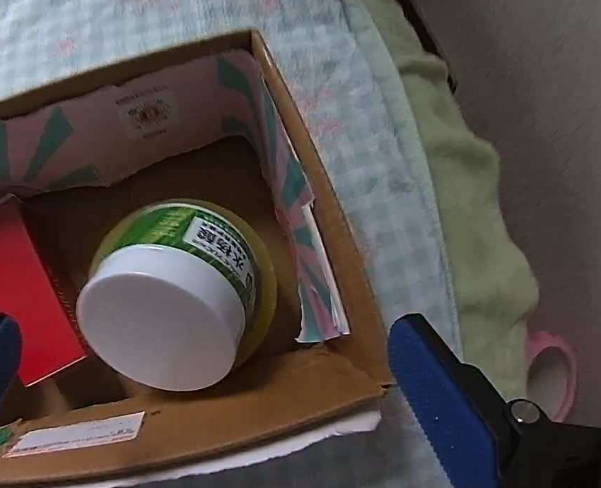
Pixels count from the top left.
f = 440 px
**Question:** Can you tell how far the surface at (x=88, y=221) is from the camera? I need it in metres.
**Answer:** 0.242 metres

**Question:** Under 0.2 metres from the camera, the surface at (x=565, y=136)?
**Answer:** no

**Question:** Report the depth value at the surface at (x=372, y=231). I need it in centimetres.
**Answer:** 26.1 centimetres

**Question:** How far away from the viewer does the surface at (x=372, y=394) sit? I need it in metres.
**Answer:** 0.151 metres

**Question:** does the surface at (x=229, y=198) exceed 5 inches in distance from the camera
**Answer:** yes

